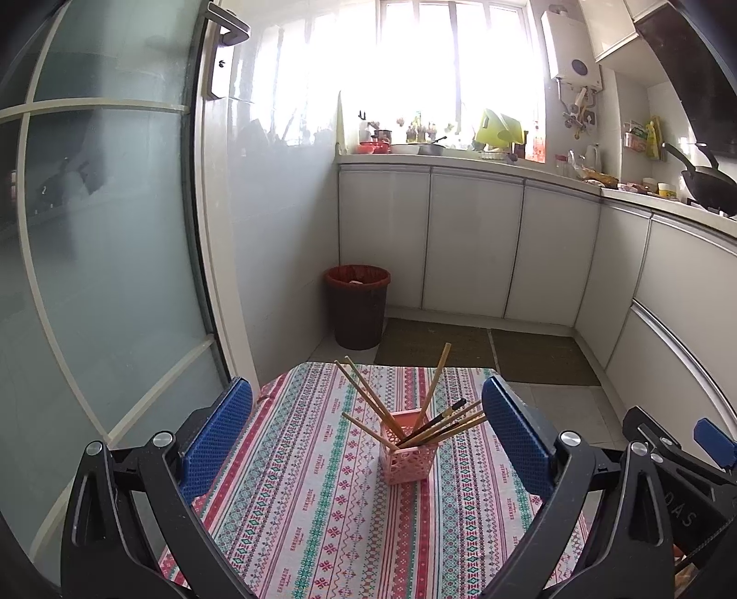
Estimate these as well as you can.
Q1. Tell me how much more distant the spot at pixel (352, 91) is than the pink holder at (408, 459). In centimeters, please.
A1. 76.1 cm, approximately.

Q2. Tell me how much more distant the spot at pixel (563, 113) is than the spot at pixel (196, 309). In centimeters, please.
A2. 72.5 cm, approximately.

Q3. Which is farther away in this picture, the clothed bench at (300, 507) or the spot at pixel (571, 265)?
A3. The spot at pixel (571, 265) sits farther back.

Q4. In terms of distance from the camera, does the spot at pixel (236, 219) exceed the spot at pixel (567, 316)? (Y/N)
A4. N.

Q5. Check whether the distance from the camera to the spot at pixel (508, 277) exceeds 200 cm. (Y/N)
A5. N.

